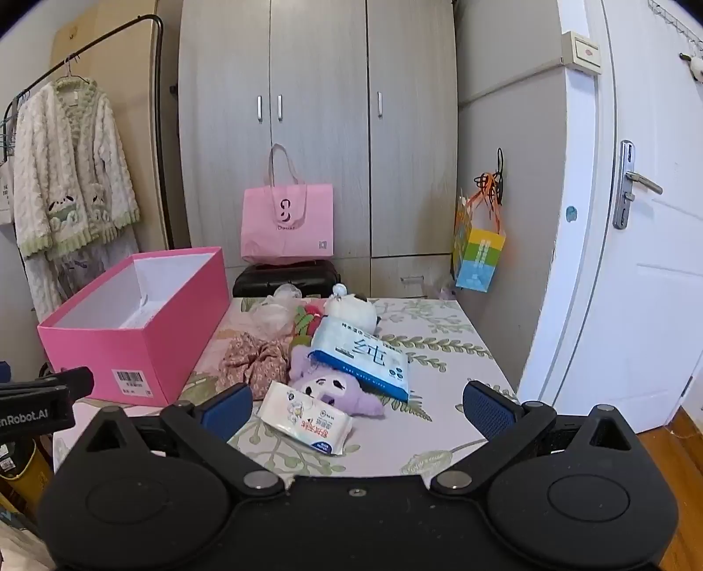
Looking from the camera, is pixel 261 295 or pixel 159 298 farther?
pixel 261 295

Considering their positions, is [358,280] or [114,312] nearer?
[114,312]

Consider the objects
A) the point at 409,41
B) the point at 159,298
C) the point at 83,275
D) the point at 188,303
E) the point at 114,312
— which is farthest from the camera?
the point at 83,275

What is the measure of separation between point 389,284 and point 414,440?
106.0 centimetres

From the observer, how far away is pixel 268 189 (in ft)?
3.407

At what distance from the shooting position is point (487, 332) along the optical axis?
1.008m

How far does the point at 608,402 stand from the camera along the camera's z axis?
81.3 centimetres

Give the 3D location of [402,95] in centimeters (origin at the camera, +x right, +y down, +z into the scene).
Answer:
(16.6, -78.4, 99.6)

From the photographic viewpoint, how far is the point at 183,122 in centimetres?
92.9

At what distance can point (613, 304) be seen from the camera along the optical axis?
0.669 meters

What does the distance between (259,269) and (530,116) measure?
3.188ft

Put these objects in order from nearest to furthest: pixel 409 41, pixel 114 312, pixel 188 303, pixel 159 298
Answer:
pixel 188 303, pixel 114 312, pixel 159 298, pixel 409 41

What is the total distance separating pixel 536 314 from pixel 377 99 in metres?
0.893

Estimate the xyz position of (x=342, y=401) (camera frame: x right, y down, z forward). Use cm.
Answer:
(-1.4, 9.2, 32.9)

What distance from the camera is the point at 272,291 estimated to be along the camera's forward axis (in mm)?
1035

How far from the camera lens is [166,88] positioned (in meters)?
1.002

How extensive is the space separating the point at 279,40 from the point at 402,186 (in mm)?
735

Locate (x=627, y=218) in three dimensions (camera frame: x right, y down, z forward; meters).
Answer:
(0.644, -0.222, 0.558)

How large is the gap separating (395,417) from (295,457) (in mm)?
114

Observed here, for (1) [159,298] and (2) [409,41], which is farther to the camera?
(2) [409,41]

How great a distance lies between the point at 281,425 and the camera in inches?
11.62

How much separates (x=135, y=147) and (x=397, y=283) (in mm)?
1271

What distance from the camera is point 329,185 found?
105.1 centimetres
